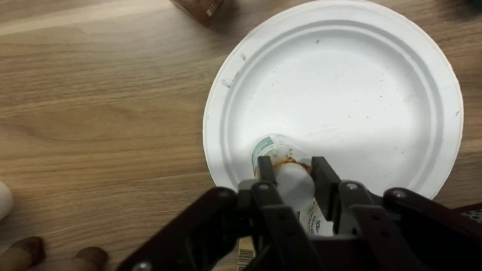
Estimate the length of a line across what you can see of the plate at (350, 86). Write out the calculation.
True size ≈ 20.8 cm
Edge pixels: (209, 91), (463, 102)
Size in pixels = √((463 − 209)² + (102 − 91)²) = 254 px
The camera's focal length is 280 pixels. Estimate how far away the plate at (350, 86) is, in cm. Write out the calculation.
Depth = focal length × true size ÷ size in pixels = 280 × 20.8 ÷ 254 = 22.9 cm
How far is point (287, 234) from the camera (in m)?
0.088
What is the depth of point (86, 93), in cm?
25.8
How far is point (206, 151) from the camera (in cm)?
24.7
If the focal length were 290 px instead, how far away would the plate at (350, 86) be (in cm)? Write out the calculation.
Depth = focal length × true size ÷ size in pixels = 290 × 20.8 ÷ 254 = 23.7 cm
